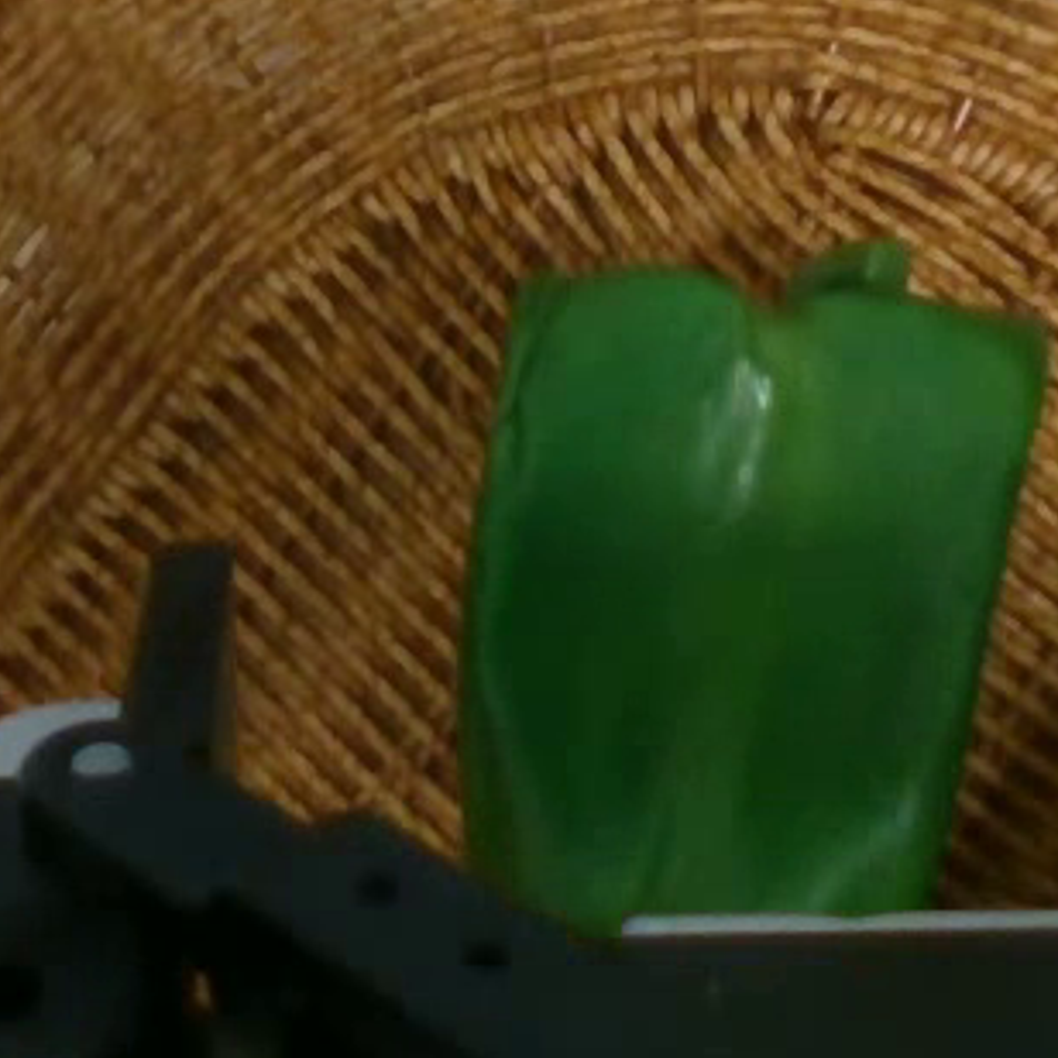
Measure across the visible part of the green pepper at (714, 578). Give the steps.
Actual size ~ 5.6 cm
Edges: (471, 534), (988, 629)
Apparent size = sqrt((988 - 471)**2 + (629 - 534)**2) = 526 px
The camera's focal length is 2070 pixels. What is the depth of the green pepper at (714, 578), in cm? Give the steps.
Distance = focal length * actual size / apparent size = 2070 * 5.6 / 526 = 22.0 cm
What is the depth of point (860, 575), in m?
0.22
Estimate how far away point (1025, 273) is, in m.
0.29
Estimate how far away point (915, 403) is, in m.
0.23
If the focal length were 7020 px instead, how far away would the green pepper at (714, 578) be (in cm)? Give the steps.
Distance = focal length * actual size / apparent size = 7020 * 5.6 / 526 = 74.7 cm
